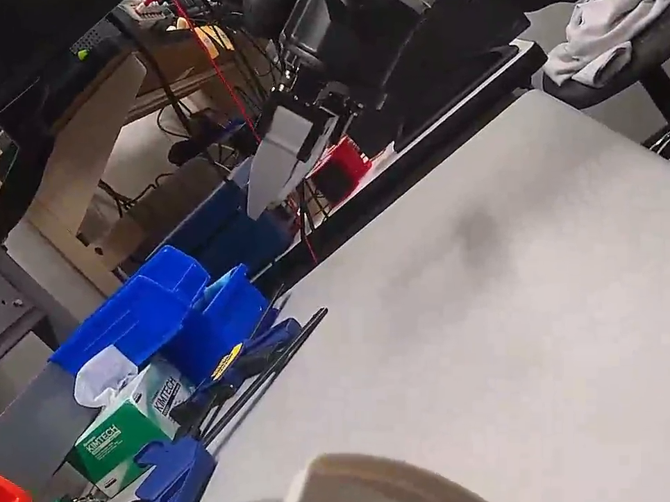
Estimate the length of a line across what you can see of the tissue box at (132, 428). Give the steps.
Actual span ≈ 15.7 cm
Endpoints: (87, 478), (181, 376)
Span in the image = √((181 - 87)² + (478 - 376)²) = 139 px
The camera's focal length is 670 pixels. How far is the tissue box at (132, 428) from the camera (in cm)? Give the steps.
Depth = focal length × actual span / span in the image = 670 × 15.7 / 139 = 75.7 cm
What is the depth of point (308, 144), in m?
0.420
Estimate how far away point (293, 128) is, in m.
0.417
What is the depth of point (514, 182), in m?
0.574
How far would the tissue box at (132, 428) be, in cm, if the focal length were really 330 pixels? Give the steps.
Depth = focal length × actual span / span in the image = 330 × 15.7 / 139 = 37.3 cm
